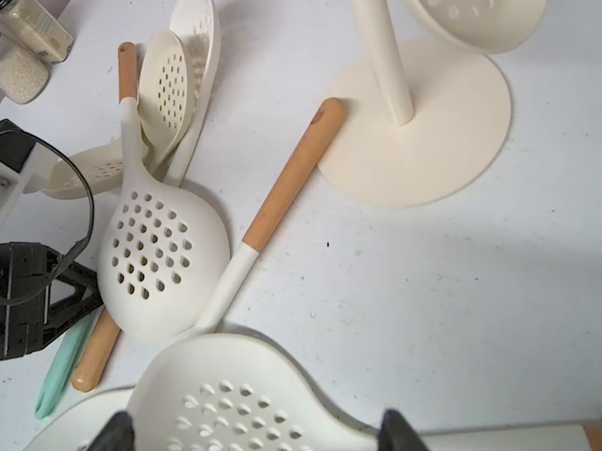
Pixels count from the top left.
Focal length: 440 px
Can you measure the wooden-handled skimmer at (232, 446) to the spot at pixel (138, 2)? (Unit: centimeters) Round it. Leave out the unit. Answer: 53
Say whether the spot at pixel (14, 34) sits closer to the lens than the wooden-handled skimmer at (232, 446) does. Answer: no
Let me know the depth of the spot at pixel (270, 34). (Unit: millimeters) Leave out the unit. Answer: 428
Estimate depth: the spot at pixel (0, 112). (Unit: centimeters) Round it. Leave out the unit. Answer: 57
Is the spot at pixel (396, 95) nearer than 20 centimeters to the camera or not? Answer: no
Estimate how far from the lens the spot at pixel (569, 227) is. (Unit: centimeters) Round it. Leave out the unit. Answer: 27
